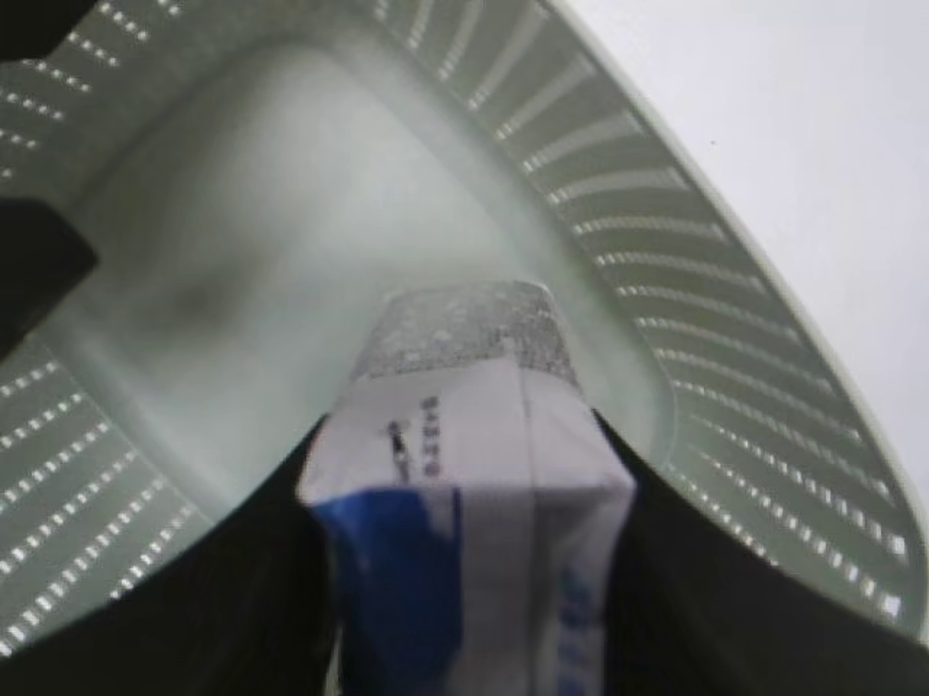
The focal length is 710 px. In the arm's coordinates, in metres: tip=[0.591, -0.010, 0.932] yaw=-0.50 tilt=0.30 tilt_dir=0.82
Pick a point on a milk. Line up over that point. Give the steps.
Milk: pixel (465, 492)
Where the gripper would land: (460, 470)
Gap right in the picture ≈ -0.003 m
Gap up in the picture ≈ 0.011 m, after correcting for the viewing angle (in raw pixels, the point is below the landing spot)
Picture right, in the arm's axes = (cos(yaw), sin(yaw)) = (cos(-0.50), sin(-0.50)) = (0.878, -0.479)
Picture up, in the arm's axes = (-sin(yaw), cos(yaw)) = (0.479, 0.878)
Move = gap right * picture right + gap up * picture up = -0.003 * (0.878, -0.479) + 0.011 * (0.479, 0.878) = (0.003, 0.011) m
Target = tip + move = (0.591, -0.010) + (0.003, 0.011) = (0.594, 0.001) m
Length of the move = sqrt(0.003^2 + 0.011^2) = 0.011 m
Lined up before the move (within 0.02 m)? 0.011 < 0.02, so yes
